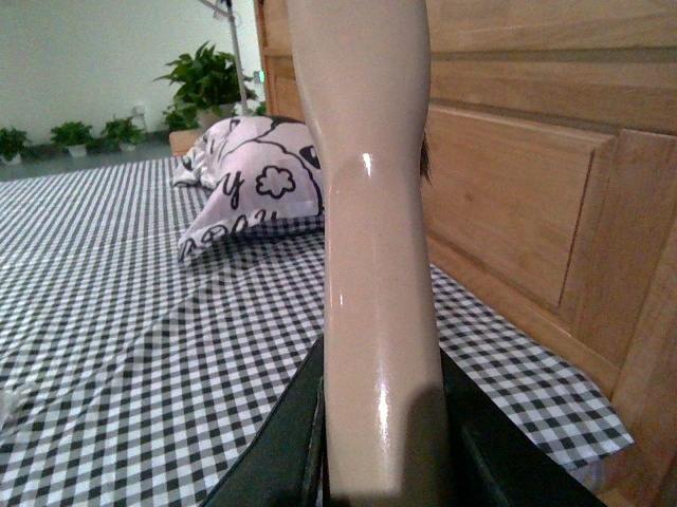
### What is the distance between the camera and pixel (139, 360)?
19.7 in

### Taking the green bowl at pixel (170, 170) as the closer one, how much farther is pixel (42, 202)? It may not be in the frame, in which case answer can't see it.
can't see it

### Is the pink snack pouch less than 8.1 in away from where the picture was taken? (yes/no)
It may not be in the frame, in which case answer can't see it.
can't see it

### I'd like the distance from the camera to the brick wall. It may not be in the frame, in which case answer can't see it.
can't see it

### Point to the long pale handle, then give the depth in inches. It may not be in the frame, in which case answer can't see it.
(365, 158), 3.8 in

